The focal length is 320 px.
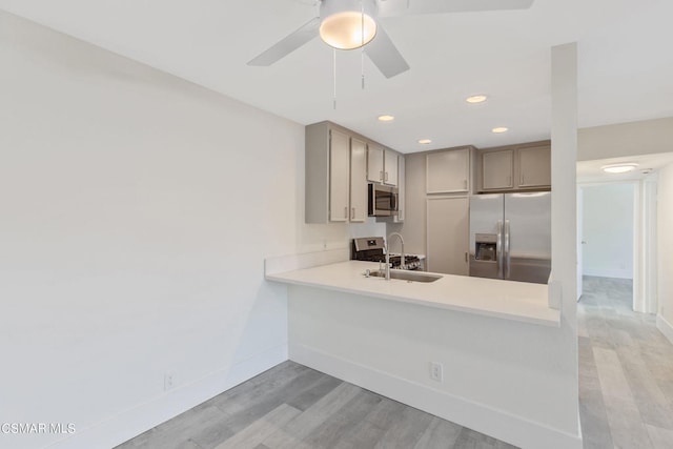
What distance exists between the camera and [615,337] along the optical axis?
3637mm

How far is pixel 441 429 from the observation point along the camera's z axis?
2.07 m

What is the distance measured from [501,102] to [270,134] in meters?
1.97

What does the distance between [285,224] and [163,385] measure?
156 cm

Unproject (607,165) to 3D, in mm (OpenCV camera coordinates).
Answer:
(3109, -676, 3619)

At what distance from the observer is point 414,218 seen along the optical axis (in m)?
4.44

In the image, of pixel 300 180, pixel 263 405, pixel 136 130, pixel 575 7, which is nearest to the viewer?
pixel 575 7

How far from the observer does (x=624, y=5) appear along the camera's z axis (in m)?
1.42

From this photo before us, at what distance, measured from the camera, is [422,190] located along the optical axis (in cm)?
438

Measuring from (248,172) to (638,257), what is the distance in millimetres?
5537

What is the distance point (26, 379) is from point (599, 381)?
397 cm

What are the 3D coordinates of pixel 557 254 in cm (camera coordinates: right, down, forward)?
(124, 17, 176)

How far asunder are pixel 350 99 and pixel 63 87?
5.90 ft

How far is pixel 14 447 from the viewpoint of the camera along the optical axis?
5.10ft

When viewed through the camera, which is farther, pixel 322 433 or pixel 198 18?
pixel 322 433

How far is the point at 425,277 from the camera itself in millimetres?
2861

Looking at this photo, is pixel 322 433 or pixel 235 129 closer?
pixel 322 433

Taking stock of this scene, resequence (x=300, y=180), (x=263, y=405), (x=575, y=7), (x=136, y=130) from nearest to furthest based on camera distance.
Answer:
(x=575, y=7)
(x=136, y=130)
(x=263, y=405)
(x=300, y=180)

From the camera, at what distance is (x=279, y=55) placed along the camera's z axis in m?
1.45

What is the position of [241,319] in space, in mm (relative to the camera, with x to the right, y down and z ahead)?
(-799, 795, 2646)

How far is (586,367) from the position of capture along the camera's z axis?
290cm

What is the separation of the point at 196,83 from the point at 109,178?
0.91 metres

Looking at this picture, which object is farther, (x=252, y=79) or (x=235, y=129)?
(x=235, y=129)
